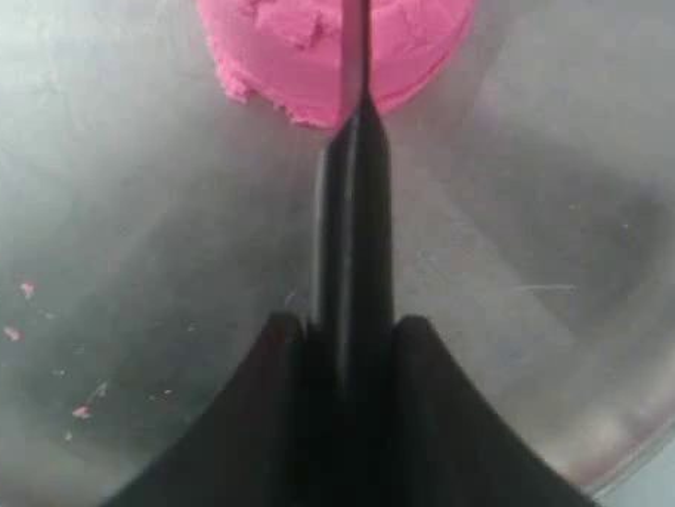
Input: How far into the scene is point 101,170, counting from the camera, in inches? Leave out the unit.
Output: 6.4
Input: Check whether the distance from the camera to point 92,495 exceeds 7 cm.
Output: yes
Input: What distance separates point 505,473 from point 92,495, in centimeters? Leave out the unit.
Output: 10.6
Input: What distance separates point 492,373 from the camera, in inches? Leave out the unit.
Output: 6.7
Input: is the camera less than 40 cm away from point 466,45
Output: yes
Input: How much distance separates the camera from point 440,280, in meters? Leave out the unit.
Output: 0.170
